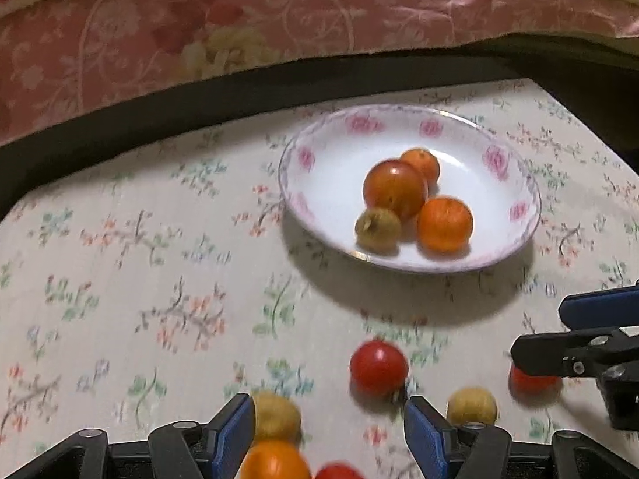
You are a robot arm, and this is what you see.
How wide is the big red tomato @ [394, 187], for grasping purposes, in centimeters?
about 3.9 cm
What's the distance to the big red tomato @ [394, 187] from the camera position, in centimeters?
about 25.7 cm
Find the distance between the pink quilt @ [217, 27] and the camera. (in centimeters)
about 29.5 cm
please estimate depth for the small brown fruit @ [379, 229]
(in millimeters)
about 251 mm
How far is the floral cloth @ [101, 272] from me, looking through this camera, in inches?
about 10.2 in
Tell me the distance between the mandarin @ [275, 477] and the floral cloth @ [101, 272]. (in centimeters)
about 18.4 cm
